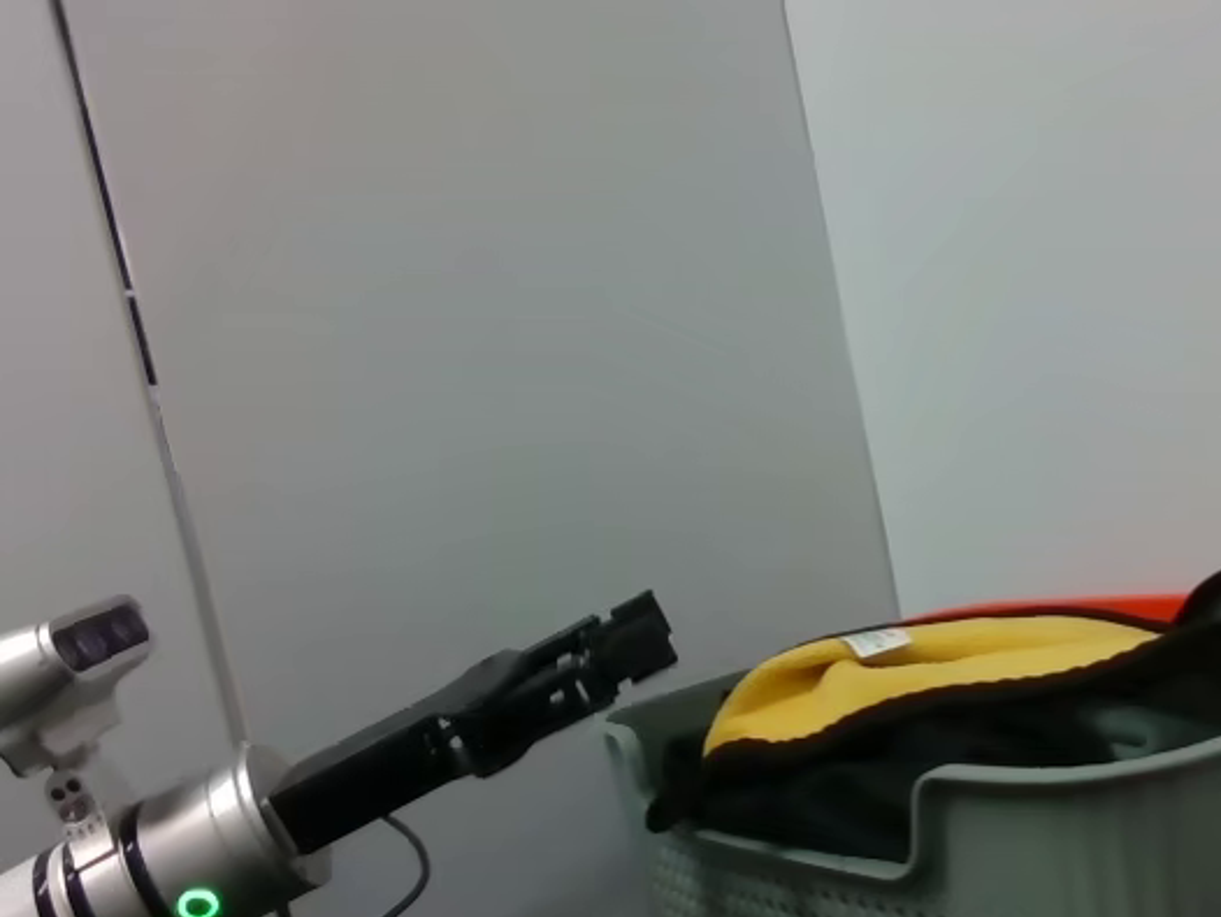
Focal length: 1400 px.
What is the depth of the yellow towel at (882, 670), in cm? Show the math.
Actual size ~ 16.1 cm
Edge pixels: (718, 713), (1091, 617)
Size in the image = sqrt((1091 - 718)**2 + (713 - 617)**2) = 385 px
Distance from the camera = focal length * actual size / size in the image = 1400 * 16.1 / 385 = 58.5 cm
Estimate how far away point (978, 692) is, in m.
0.483
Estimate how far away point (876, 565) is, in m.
0.881
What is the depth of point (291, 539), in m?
0.750
